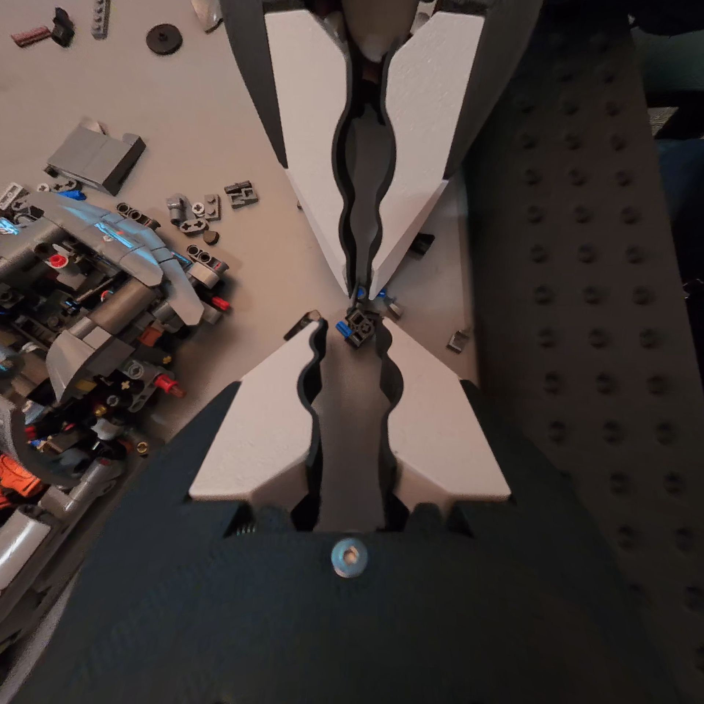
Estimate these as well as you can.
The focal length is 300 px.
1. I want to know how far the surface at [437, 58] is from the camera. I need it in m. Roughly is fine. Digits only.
0.09
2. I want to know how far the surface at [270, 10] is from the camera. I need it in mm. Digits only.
88
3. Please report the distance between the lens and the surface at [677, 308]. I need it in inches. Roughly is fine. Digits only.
6
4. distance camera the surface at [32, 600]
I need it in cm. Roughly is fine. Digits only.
13
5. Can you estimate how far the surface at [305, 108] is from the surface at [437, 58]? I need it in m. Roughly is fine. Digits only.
0.04
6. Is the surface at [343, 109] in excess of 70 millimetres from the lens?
yes
